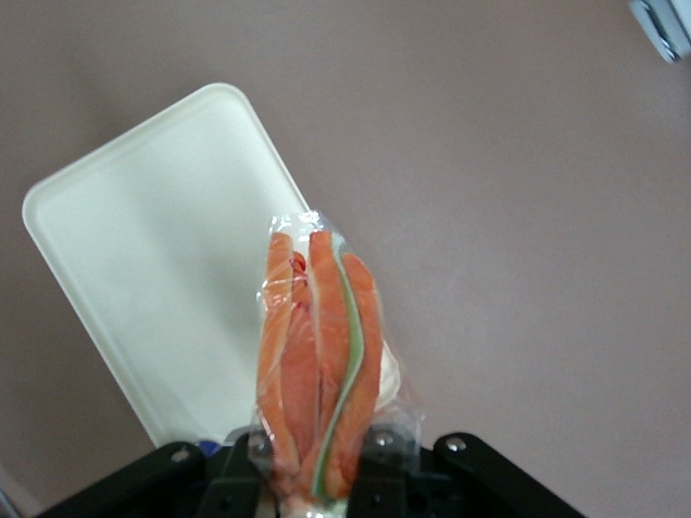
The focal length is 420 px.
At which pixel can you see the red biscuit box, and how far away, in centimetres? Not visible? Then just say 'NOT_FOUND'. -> NOT_FOUND
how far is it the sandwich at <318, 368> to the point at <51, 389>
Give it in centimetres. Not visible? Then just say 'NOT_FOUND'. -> around 46.0 centimeters
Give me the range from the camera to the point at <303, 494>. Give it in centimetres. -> around 10.3 centimeters
